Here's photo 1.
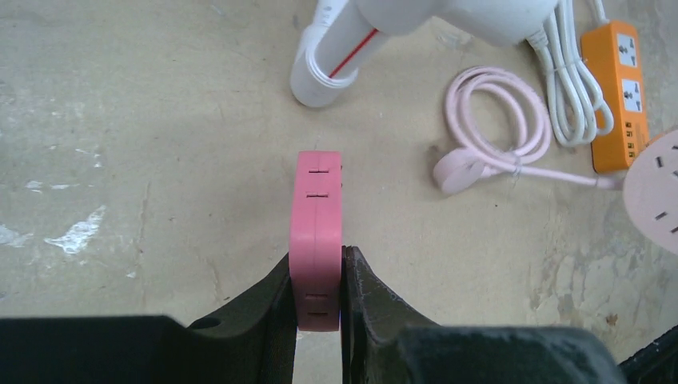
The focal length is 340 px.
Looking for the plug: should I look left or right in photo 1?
right
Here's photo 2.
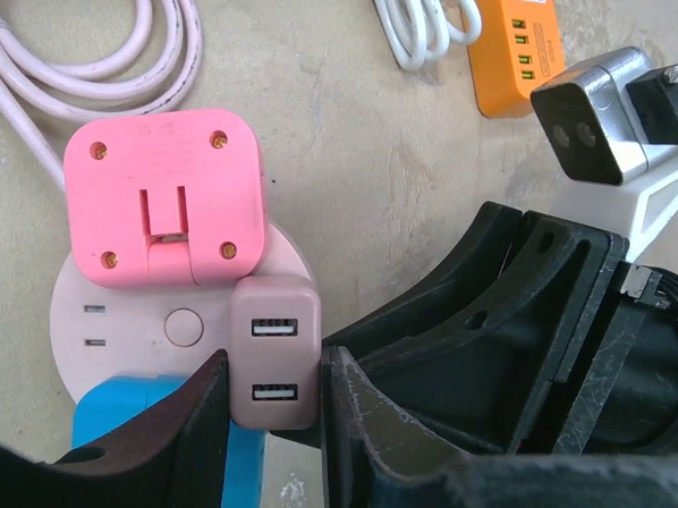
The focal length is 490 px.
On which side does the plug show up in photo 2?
left
